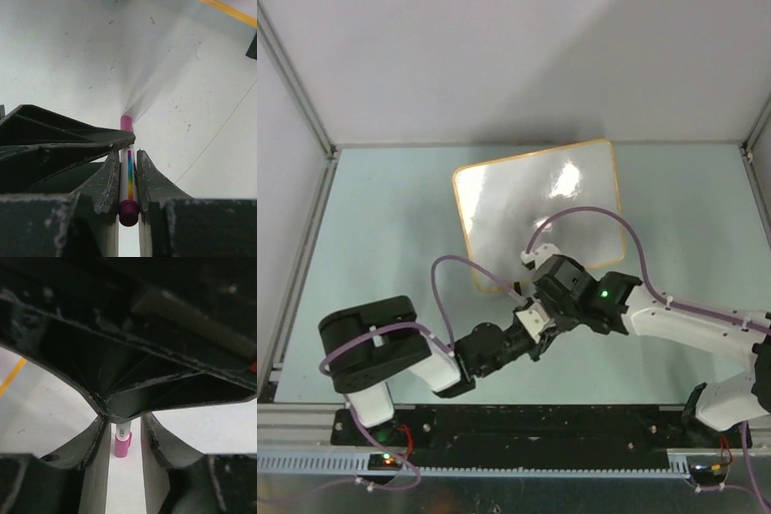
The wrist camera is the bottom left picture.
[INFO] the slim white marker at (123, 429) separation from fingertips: 1.0 cm
